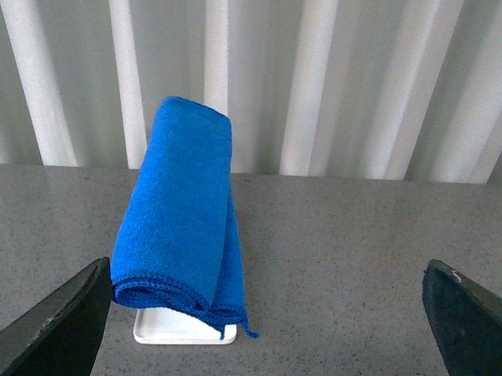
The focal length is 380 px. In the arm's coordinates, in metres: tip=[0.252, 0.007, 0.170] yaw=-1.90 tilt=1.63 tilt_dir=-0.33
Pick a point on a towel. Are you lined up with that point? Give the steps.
Towel: pixel (177, 207)
Spot straight below the gripper: below the picture
Offset right in the picture ≈ -0.053 m
Offset up in the picture ≈ 0.224 m
Picture right, in the arm's axes = (cos(yaw), sin(yaw)) = (cos(-1.90), sin(-1.90)) = (-0.323, -0.946)
Picture up, in the arm's axes = (-sin(yaw), cos(yaw)) = (0.946, -0.323)
Move = offset right * picture right + offset up * picture up = -0.053 * (-0.323, -0.946) + 0.224 * (0.946, -0.323) = (0.229, -0.022) m
Target = tip + move = (0.252, 0.007) + (0.229, -0.022) = (0.481, -0.015) m
Distance to move = sqrt(0.229^2 + (-0.022)^2) = 0.230 m
Lined up (within 0.02 m)? 0.230 >= 0.02, so no
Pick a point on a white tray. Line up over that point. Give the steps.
White tray: pixel (174, 330)
Spot straight below the gripper: below the picture
Offset right in the picture ≈ -0.060 m
Offset up in the picture ≈ 0.217 m
Picture right, in the arm's axes = (cos(yaw), sin(yaw)) = (cos(-1.90), sin(-1.90)) = (-0.323, -0.946)
Picture up, in the arm's axes = (-sin(yaw), cos(yaw)) = (0.946, -0.323)
Move = offset right * picture right + offset up * picture up = -0.060 * (-0.323, -0.946) + 0.217 * (0.946, -0.323) = (0.225, -0.013) m
Target = tip + move = (0.252, 0.007) + (0.225, -0.013) = (0.477, -0.006) m
Distance to move = sqrt(0.225^2 + (-0.013)^2) = 0.225 m
Lined up before moving (within 0.02 m)? 0.225 >= 0.02, so no
